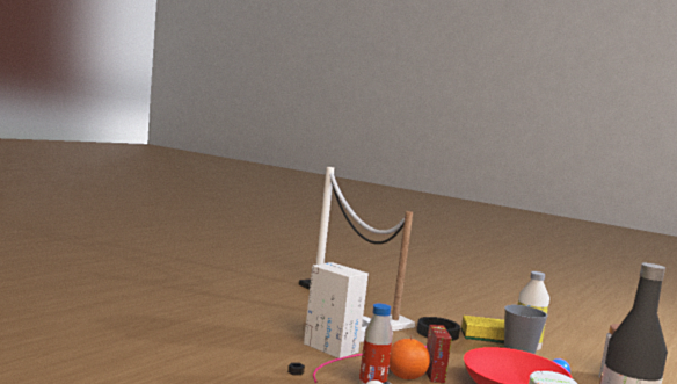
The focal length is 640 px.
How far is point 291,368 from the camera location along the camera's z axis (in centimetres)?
110.9

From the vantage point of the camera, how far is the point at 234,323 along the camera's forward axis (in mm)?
1347

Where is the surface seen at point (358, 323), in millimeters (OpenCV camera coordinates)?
(40, 255, 1235)

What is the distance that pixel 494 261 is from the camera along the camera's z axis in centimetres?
231.2

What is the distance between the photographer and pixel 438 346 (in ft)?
3.71

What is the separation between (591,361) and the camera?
134.5 centimetres

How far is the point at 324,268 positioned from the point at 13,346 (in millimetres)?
559

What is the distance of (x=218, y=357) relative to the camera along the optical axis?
3.775 feet

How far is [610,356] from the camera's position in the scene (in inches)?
34.46

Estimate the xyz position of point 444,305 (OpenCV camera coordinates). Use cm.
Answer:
(27.7, 29.7, 165.5)

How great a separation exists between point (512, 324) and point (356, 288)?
0.35 meters

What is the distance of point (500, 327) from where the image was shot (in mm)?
1398

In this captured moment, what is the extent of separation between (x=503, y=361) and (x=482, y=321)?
213 mm

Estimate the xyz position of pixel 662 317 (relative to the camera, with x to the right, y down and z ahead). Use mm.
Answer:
(919, 355, 1779)

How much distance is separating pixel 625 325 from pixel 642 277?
7.0cm

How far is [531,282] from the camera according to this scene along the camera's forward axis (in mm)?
1384
